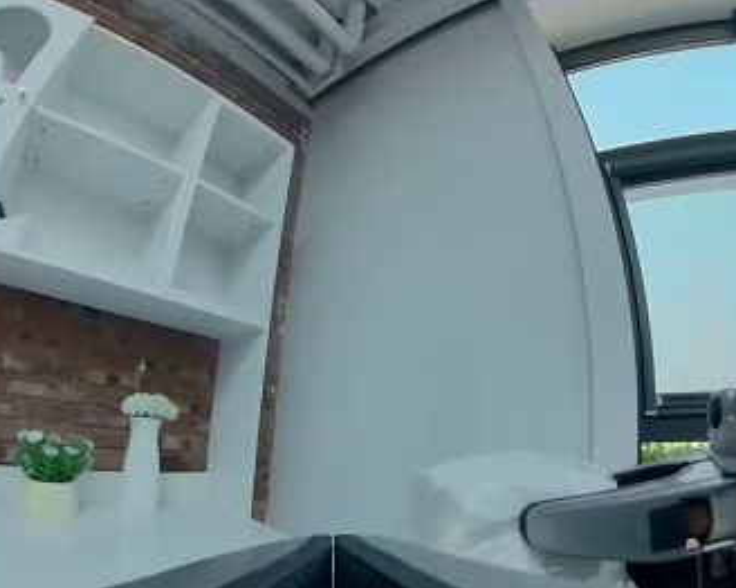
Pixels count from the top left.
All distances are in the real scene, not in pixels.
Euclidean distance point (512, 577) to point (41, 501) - 815 mm
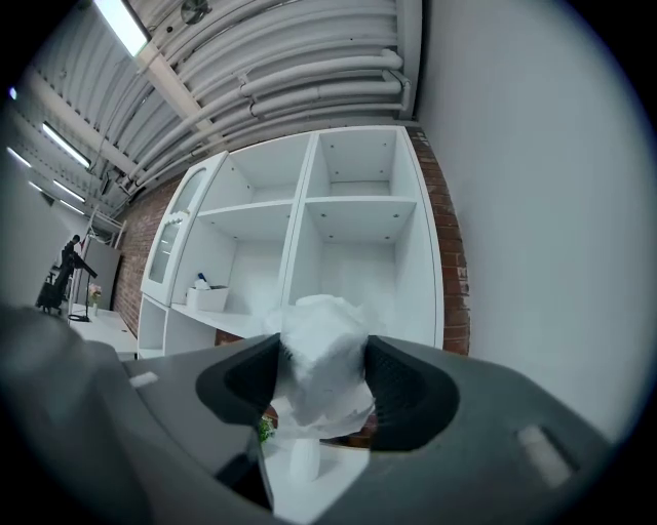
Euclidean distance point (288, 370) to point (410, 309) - 335 mm
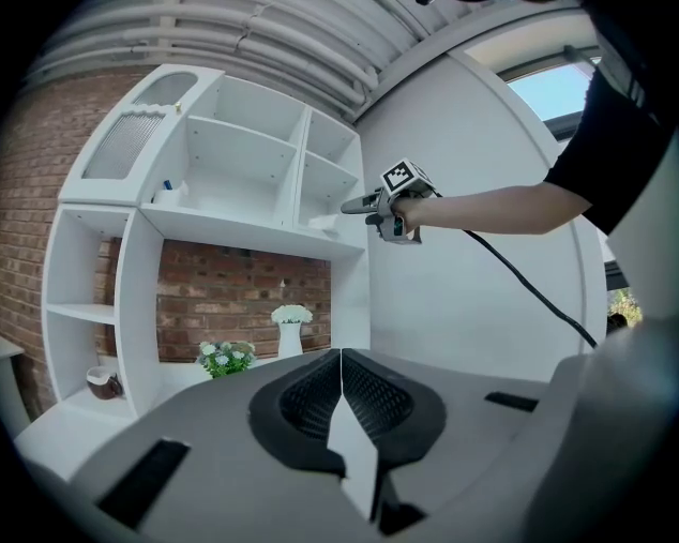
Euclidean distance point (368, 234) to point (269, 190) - 651 mm
